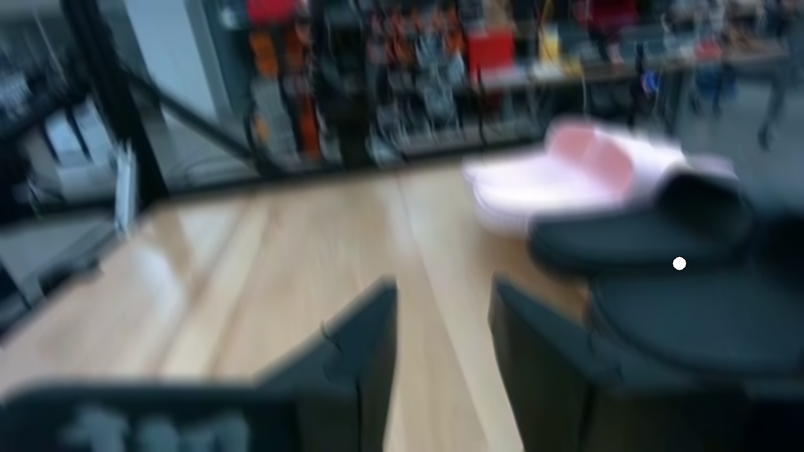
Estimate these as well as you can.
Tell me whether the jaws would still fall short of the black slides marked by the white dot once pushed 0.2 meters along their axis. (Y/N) N
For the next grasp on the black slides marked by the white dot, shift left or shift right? right
